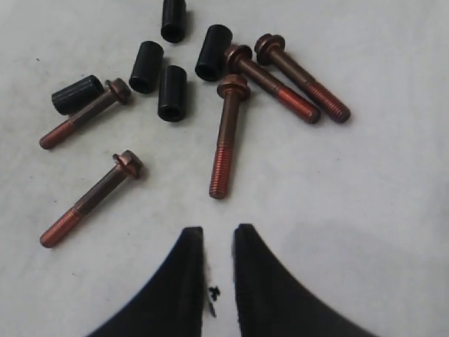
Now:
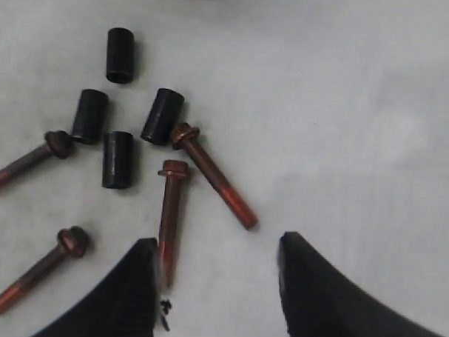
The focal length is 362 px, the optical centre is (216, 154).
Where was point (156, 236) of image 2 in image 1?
[211, 154]
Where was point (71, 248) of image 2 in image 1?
[126, 164]
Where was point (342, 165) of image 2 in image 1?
[404, 57]
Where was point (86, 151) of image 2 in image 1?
[143, 99]
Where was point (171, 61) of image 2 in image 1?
[220, 17]
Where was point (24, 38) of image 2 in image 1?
[92, 30]
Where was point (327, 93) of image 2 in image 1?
[375, 5]
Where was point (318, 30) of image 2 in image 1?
out of view
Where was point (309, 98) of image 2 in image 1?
[357, 12]
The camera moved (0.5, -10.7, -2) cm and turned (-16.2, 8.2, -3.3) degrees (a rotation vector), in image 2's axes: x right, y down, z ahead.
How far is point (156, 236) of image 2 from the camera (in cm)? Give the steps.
Match in image 1: (211, 154)
Lens distortion: small
Corrected for the turn = (211, 154) rotated by (16.2, -8.2, 3.3) degrees = (160, 46)
Shift in y = 46 - 236 = -190 px
Pixels from centre = 46 - 154 = -108 px
Depth = (focal length * move down - pixels from centre * move ahead) / shift = (362 * (-10.7) - (-108) * (-2)) / (-190) = (-3873.4 - 216) / (-190) = -4089.4 / (-190) = 21.5 cm
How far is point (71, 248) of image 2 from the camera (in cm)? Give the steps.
Match in image 1: (126, 164)
Lens distortion: small
Corrected for the turn = (126, 164) rotated by (16.2, -8.2, 3.3) degrees = (66, 50)
Shift in y = 50 - 248 = -198 px
Pixels from centre = 50 - 154 = -104 px
Depth = (focal length * move down - pixels from centre * move ahead) / shift = (362 * (-10.7) - (-104) * (-2)) / (-198) = (-3873.4 - 208) / (-198) = -4081.4 / (-198) = 20.6 cm
